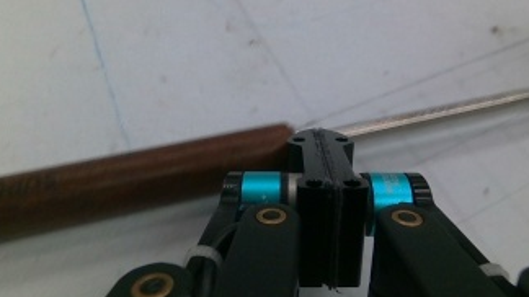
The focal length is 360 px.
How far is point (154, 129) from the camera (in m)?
0.125
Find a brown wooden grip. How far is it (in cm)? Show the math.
Position in the image: (100, 180)
Endpoints: (107, 157), (119, 213)
Span in pixels = √((119 − 107)² + (213 − 157)²) = 57 px
Physical span ≈ 1.8 cm
Depth = focal length × physical span / span in pixels = 360 × 1.8 / 57 = 11.4 cm
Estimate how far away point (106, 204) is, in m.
0.107
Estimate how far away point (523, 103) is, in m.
0.144
